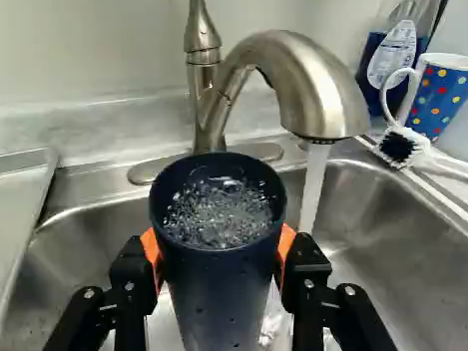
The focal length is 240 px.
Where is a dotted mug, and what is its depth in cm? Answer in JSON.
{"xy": [443, 79], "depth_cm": 34.3}
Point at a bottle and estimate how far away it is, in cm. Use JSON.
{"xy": [399, 36], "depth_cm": 38.3}
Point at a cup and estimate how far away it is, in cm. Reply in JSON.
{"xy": [220, 350], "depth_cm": 15.2}
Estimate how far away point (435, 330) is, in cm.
33.4
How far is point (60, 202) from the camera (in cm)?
33.7
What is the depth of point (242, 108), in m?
0.446
